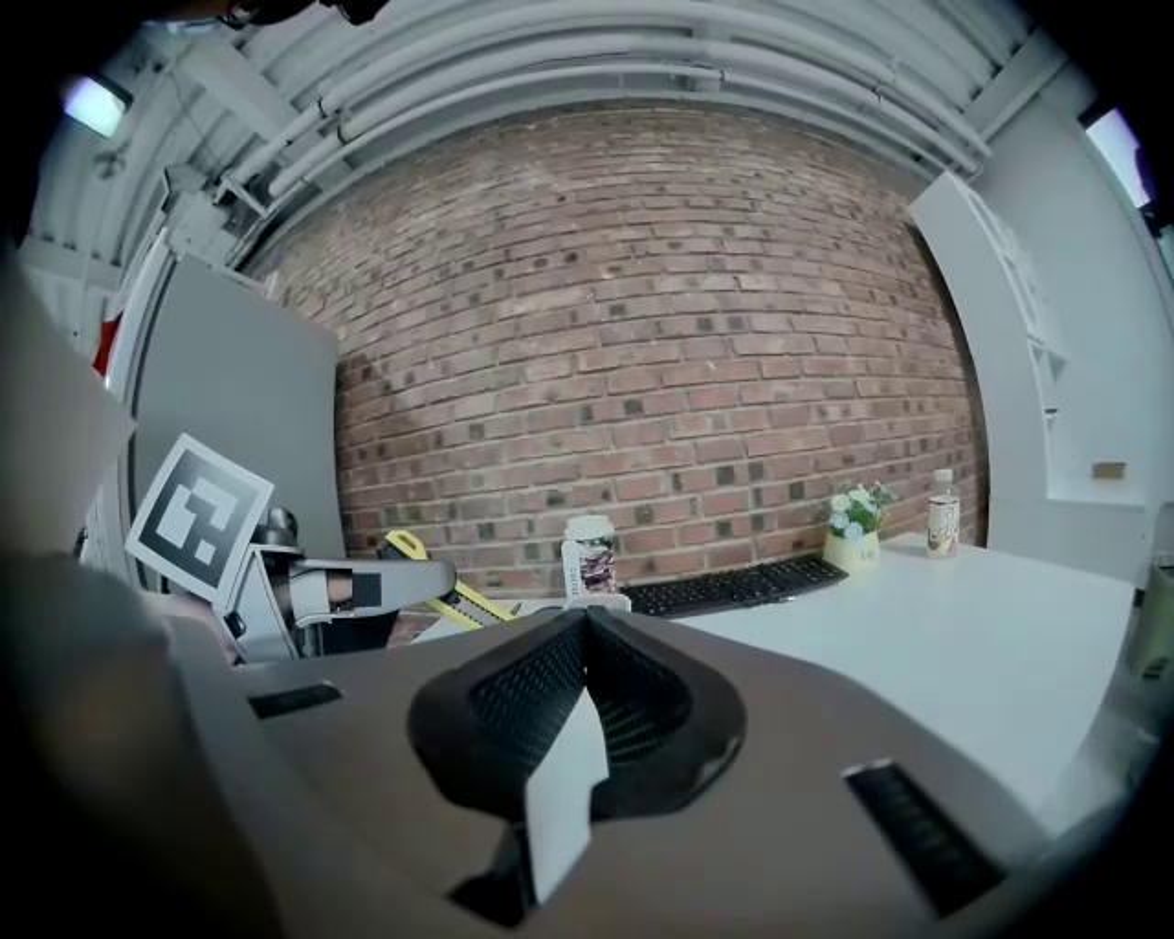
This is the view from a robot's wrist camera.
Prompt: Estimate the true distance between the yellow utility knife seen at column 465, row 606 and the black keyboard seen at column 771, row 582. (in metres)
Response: about 0.516 meters

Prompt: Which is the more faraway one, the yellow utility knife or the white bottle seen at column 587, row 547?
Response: the white bottle

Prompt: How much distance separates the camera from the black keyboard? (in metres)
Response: about 0.444 meters

